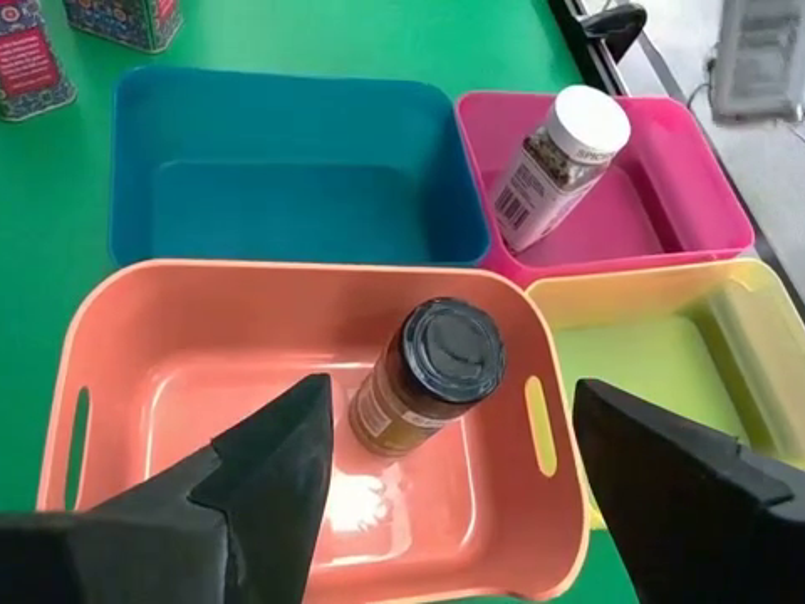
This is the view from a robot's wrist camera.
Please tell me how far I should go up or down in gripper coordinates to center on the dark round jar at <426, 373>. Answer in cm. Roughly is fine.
4 down
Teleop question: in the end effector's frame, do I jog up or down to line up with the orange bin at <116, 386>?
down
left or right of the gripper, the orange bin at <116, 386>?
left
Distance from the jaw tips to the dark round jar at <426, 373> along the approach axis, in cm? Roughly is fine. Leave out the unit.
9
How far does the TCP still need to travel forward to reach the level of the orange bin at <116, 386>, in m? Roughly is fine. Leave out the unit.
0.12
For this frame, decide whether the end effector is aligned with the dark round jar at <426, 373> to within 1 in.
no
